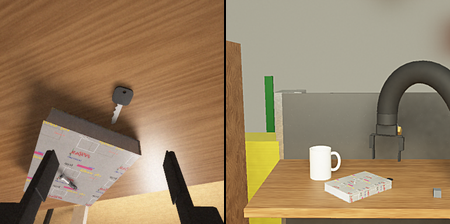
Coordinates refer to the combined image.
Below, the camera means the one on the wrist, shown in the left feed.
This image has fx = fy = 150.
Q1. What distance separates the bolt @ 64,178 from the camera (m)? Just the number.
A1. 0.236

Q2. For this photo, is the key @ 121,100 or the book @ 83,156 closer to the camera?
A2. key

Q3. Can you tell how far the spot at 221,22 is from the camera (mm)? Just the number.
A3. 131

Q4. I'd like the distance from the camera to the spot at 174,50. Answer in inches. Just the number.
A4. 5.8

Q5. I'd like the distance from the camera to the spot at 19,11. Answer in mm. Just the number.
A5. 136

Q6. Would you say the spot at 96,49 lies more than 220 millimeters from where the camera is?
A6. no

